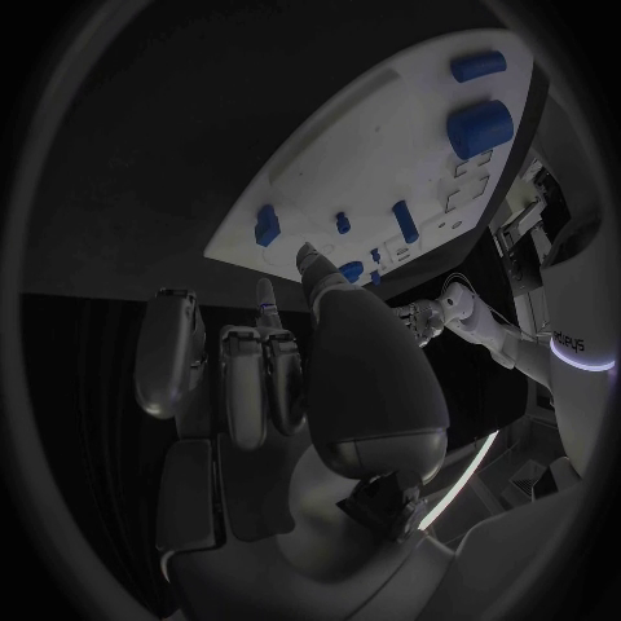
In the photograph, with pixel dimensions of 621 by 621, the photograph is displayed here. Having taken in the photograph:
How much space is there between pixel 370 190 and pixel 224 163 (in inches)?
5.23

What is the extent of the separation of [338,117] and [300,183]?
5.1 cm

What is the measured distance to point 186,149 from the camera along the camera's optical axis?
89 mm

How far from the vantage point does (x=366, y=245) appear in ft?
0.882

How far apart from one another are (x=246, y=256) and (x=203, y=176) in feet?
0.354

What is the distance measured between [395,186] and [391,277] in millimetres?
365

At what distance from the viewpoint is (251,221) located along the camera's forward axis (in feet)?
0.547

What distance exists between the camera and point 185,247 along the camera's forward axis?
0.170m

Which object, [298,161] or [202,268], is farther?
[202,268]

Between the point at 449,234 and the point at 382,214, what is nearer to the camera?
the point at 382,214

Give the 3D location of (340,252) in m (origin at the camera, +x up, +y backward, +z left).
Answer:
(0.072, -0.272, -0.057)

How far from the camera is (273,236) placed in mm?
154

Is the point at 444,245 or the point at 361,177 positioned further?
the point at 444,245

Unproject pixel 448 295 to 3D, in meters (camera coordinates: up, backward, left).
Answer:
(0.029, -0.383, -0.391)

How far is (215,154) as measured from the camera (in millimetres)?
102

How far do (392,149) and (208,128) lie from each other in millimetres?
140

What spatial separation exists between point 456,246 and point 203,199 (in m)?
0.575

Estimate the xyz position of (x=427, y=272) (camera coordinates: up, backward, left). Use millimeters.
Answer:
(105, -527, -434)

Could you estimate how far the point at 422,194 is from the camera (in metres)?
0.178

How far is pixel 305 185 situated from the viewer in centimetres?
12.9

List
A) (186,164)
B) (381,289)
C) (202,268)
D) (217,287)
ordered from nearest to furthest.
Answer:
(186,164)
(202,268)
(217,287)
(381,289)

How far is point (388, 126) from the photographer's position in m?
0.091

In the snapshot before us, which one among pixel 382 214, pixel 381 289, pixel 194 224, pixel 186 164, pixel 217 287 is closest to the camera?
pixel 186 164
